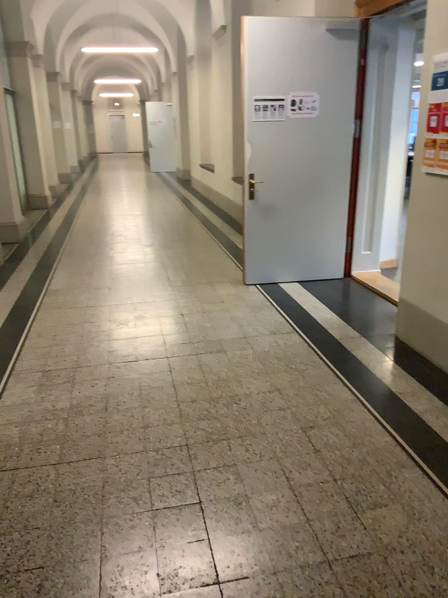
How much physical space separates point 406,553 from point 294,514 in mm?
429

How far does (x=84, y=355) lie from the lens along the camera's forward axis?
11.3ft

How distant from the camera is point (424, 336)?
3.26 m

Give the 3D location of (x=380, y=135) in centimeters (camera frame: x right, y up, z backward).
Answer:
(149, 148, -468)

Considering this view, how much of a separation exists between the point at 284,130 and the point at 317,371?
2.36 m

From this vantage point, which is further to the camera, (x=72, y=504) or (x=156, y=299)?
(x=156, y=299)

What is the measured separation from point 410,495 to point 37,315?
3217 mm

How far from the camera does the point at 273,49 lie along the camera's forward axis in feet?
13.9

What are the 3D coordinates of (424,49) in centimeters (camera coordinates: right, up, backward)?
(126, 152, -309)

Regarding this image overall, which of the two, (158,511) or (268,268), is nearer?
(158,511)

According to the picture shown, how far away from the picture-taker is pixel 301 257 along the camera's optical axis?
4.88 m

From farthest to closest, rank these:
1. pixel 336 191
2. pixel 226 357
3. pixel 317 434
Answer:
pixel 336 191
pixel 226 357
pixel 317 434

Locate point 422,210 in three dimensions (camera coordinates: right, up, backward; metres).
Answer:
(1.30, 0.54, -3.23)

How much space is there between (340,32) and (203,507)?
401cm

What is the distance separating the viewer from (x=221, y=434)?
2523 mm

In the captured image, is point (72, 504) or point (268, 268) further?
point (268, 268)

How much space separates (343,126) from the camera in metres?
4.55

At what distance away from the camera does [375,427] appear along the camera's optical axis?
100 inches

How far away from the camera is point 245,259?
189 inches

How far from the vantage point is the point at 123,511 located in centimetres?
202

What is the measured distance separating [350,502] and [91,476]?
1133 millimetres

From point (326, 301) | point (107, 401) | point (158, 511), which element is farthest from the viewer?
point (326, 301)

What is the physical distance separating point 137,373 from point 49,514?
4.01 ft
